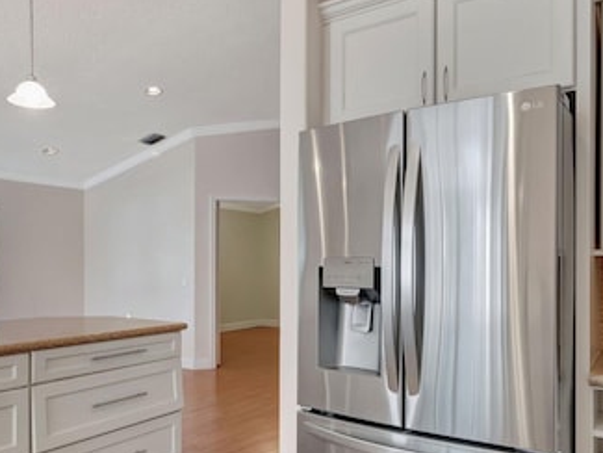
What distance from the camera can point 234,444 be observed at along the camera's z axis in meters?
3.55

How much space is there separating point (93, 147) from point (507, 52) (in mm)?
5671

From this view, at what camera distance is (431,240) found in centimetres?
168

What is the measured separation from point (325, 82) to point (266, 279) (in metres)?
9.07

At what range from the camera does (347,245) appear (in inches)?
72.5

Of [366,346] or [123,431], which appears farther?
[123,431]

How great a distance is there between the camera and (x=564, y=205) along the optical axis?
5.24 ft

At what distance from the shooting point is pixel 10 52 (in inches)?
160

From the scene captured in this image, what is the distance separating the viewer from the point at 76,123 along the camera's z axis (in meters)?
5.64

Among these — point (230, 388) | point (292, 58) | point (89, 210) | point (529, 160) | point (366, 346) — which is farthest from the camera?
point (89, 210)

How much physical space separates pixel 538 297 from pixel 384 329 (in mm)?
470

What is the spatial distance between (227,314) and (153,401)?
7.36 metres

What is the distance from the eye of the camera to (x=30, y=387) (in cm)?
216

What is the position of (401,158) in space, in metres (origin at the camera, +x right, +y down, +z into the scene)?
(0.33, -0.22, 1.74)

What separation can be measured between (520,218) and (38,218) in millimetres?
7171

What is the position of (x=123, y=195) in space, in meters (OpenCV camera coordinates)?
(-2.54, -0.41, 7.33)

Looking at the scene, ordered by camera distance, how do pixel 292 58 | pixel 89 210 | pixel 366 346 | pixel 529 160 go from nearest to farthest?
pixel 529 160
pixel 366 346
pixel 292 58
pixel 89 210

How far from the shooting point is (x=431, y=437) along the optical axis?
64.1 inches

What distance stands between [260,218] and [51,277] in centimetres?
477

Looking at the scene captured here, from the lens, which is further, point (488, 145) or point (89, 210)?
point (89, 210)

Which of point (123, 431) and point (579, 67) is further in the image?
point (123, 431)

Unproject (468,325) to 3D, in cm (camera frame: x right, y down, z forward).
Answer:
(51, 31, 158)

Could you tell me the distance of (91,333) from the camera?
2441mm
